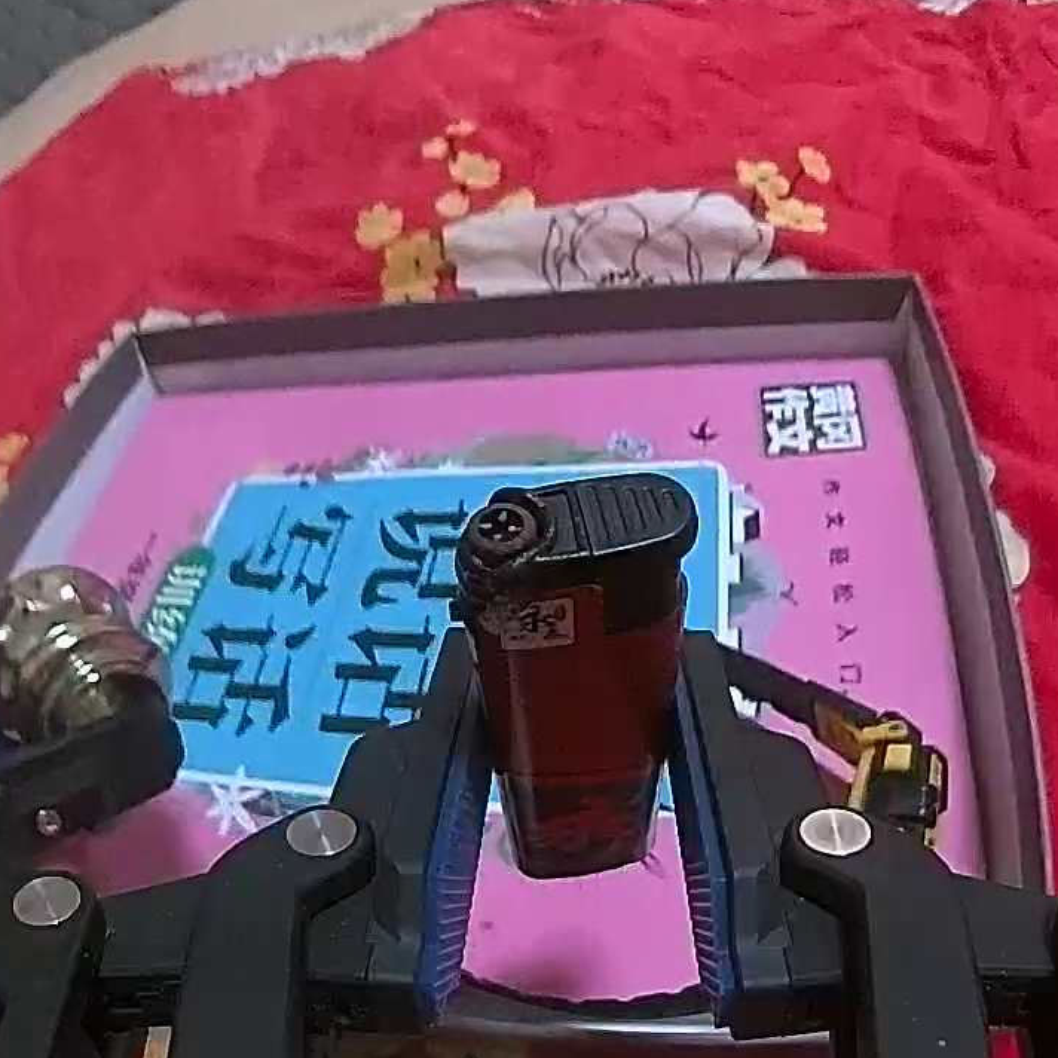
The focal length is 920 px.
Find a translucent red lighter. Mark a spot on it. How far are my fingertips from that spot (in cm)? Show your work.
Where the fingertips would meet: at (593, 672), depth ≈ 12.9 cm
Translucent red lighter: at (583, 694), depth ≈ 9.9 cm
Forward = object depth − fingertip depth = 9.9 − 12.9 = -3.0 cm
Right of the fingertips ≈ -0.1 cm
Down from the fingertips ≈ -0.6 cm
Straight-line distance = √(forward² + right² + down²) = √((-3.0)² + (-0.1)² + (-0.6)²) = 3.1 cm
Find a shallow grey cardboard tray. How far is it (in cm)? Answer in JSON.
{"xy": [1003, 737], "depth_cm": 17.5}
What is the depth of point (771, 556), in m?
0.247
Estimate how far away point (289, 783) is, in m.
0.212
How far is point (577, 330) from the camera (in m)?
0.316
